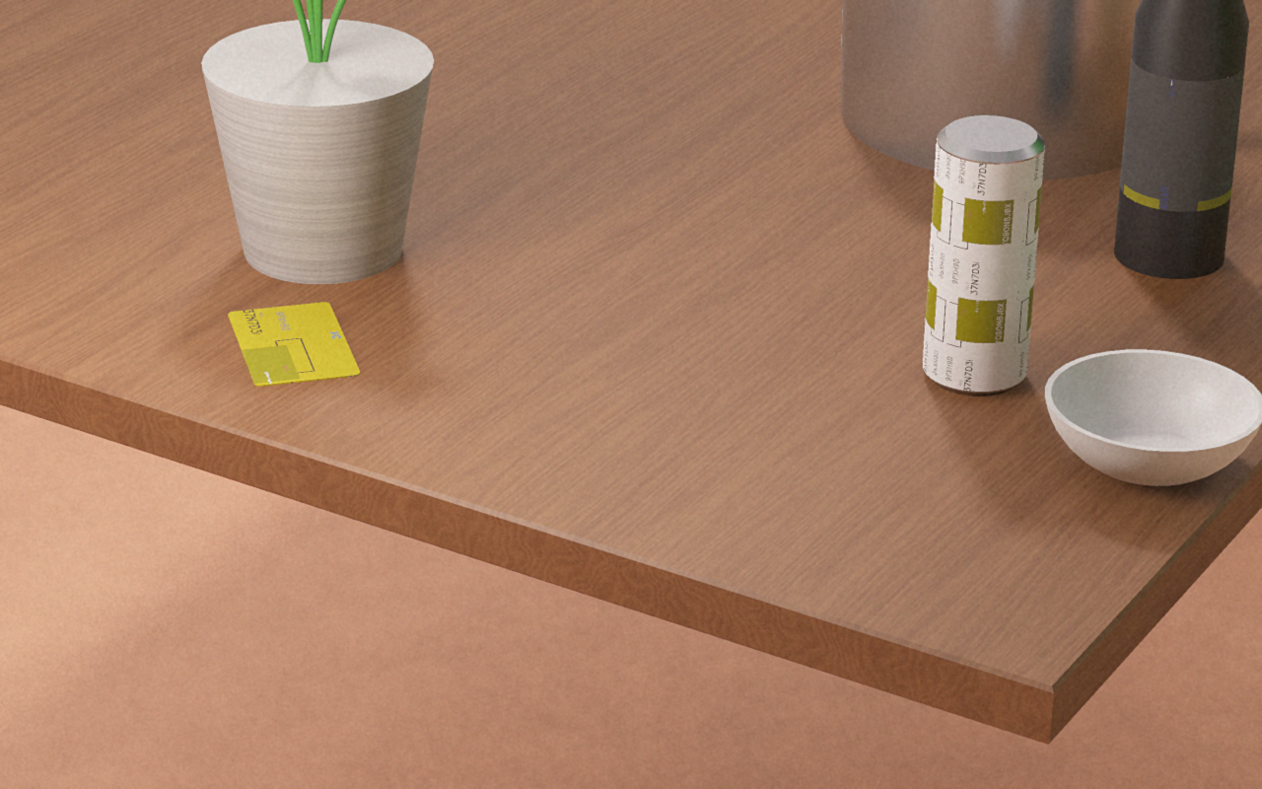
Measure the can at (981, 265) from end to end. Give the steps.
True size ≈ 14.1 cm
Endpoints: (971, 396), (993, 115)
Size in pixels = √((993 - 971)² + (396 - 115)²) = 282 px
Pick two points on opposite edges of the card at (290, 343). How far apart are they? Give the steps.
True size ≈ 5.4 cm
Endpoints: (240, 349), (344, 338)
Size in pixels = √((344 - 240)² + (349 - 338)²) = 105 px
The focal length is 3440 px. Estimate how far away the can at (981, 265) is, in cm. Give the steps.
Depth = focal length · true size / size in pixels = 3440 · 14.1 / 282 = 172.0 cm
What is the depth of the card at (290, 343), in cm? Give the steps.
Depth = focal length · true size / size in pixels = 3440 · 5.4 / 105 = 176.9 cm
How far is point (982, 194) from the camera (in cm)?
167.7
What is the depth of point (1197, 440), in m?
1.685
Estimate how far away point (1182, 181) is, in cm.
183.2
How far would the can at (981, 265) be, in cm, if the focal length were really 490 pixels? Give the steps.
Depth = focal length · true size / size in pixels = 490 · 14.1 / 282 = 24.5 cm
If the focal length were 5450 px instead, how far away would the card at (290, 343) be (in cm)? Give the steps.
Depth = focal length · true size / size in pixels = 5450 · 5.4 / 105 = 280.3 cm
